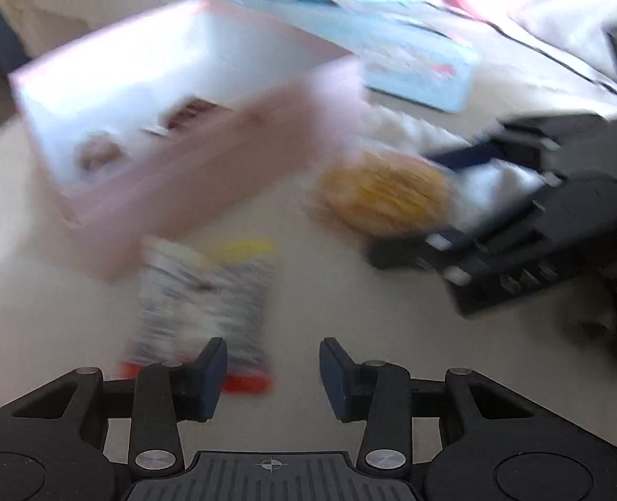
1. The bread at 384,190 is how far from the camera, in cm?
21.0 centimeters
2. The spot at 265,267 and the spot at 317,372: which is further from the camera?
the spot at 265,267
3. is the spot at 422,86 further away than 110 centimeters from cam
no
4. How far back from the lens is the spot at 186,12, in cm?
30.6 centimeters
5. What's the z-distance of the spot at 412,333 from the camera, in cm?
18.6 centimeters
